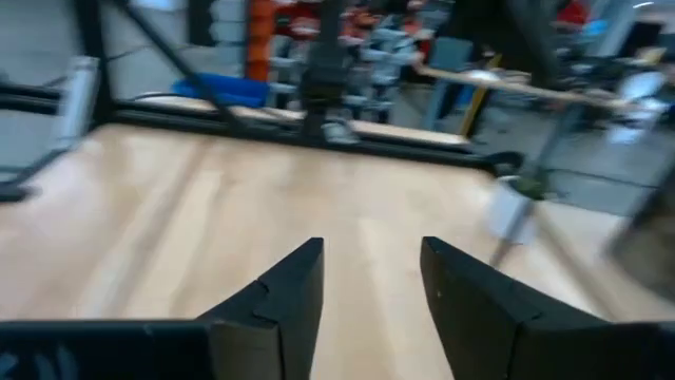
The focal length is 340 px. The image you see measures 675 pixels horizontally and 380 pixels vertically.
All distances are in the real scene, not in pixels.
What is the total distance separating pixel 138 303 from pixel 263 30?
2.430m

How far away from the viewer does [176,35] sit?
393.8 centimetres

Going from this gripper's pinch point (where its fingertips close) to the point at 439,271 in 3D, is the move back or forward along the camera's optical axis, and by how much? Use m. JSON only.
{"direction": "back", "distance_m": 0.019}

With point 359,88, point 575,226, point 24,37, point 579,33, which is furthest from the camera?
point 579,33

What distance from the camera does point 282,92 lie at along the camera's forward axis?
2238mm

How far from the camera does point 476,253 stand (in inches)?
18.03

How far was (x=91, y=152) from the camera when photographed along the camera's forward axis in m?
0.501

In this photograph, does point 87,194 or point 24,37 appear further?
point 24,37

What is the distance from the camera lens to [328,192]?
0.526 m

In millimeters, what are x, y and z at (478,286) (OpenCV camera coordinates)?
(29, 20, 71)

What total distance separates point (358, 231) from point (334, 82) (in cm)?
26.7

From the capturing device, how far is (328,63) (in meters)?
0.565

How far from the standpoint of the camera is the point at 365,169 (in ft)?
2.018

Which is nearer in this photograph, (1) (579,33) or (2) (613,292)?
(2) (613,292)

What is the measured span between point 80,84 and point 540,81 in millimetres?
615

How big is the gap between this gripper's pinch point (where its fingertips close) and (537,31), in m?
0.202

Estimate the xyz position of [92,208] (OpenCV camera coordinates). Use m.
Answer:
(-0.292, 0.020, 0.400)

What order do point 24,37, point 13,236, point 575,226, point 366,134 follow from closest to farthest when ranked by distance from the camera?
point 13,236
point 575,226
point 366,134
point 24,37

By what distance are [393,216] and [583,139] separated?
14.937 ft

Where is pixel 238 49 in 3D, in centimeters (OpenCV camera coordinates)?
(-73.6, -104.6, 249.4)

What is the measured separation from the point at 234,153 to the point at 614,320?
1.882 ft

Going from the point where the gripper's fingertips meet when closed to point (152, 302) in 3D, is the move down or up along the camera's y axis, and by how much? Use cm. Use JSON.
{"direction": "down", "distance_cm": 8.2}

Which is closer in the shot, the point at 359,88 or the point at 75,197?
the point at 75,197

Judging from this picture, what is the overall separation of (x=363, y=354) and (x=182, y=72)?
0.512m

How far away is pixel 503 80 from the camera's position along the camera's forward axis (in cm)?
222.6

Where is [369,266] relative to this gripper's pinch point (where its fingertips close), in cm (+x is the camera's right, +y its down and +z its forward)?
(2.5, 6.9, 29.2)

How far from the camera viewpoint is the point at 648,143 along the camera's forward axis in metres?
4.330
